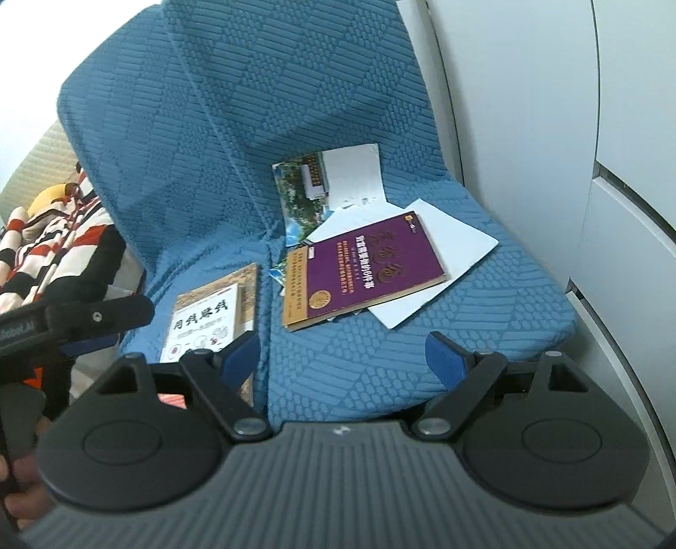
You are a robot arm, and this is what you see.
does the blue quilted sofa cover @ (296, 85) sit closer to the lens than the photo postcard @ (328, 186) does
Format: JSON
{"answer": true}

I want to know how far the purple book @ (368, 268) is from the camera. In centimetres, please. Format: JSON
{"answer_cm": 40.4}

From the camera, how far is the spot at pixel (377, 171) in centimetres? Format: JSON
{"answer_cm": 53.1}

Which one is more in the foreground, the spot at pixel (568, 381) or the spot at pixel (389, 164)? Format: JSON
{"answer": "spot at pixel (568, 381)"}

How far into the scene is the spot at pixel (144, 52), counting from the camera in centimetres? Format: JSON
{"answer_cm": 36.3}

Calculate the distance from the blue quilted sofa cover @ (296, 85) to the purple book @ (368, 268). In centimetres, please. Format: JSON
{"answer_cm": 30.5}

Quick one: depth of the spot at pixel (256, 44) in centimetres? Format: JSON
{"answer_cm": 37.7}

